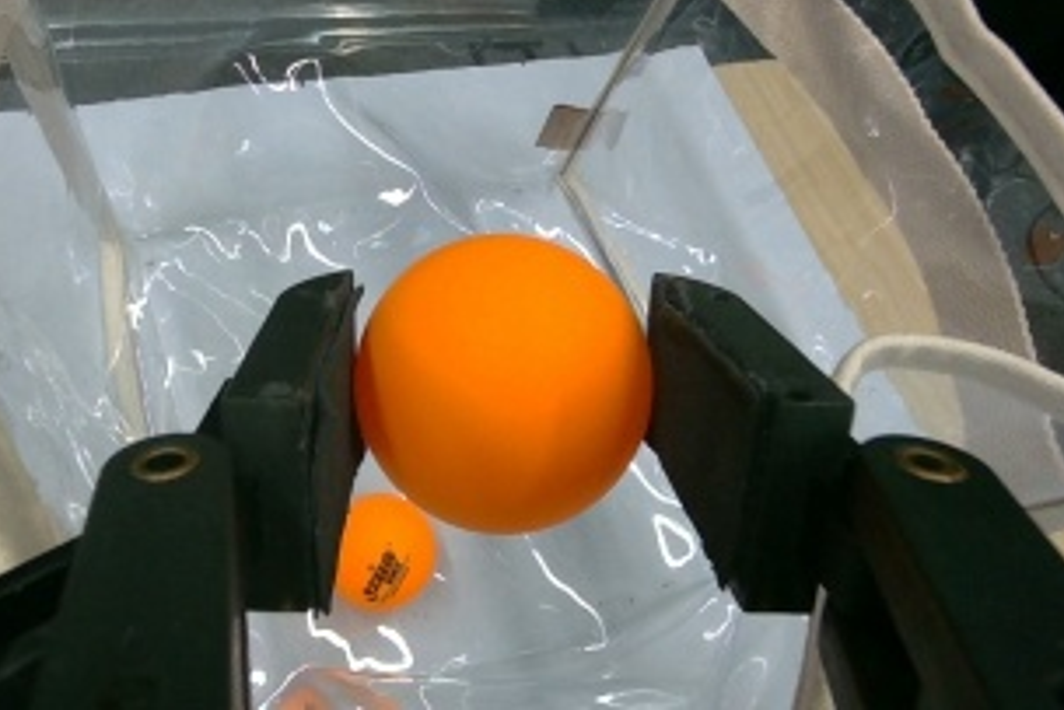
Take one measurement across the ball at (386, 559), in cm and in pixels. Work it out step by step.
True size ≈ 3.8 cm
Edge pixels: (386, 494), (386, 610)
Size in the image = 610 − 494 = 116 px
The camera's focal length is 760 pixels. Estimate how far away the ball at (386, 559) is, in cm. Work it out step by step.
Depth = focal length × true size / size in the image = 760 × 3.8 / 116 = 24.9 cm
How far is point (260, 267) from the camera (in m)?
0.326
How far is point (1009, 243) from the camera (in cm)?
18.2
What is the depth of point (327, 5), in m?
0.304
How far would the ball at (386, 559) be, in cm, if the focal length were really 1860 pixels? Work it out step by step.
Depth = focal length × true size / size in the image = 1860 × 3.8 / 116 = 60.9 cm
